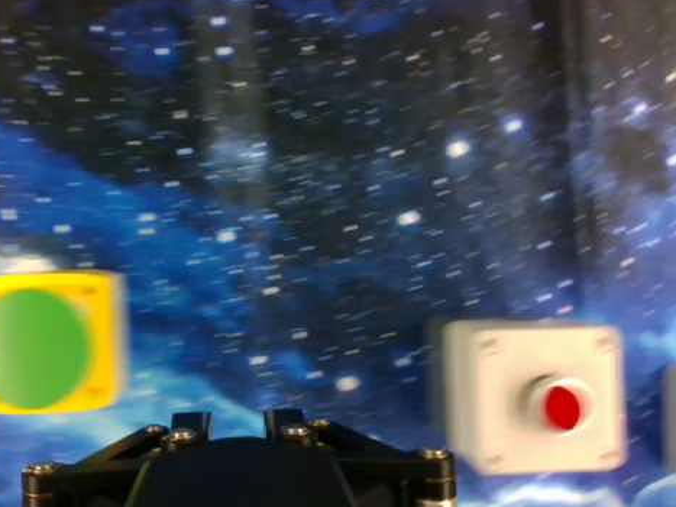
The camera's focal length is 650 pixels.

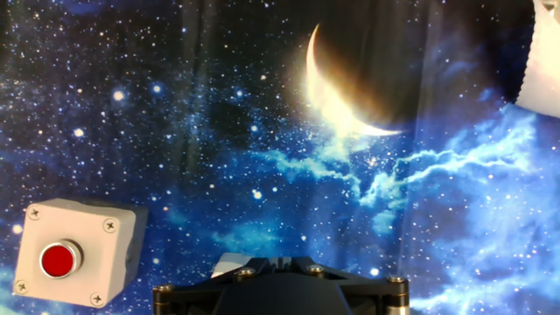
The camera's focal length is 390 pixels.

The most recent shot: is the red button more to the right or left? left
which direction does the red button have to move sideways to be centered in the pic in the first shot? left
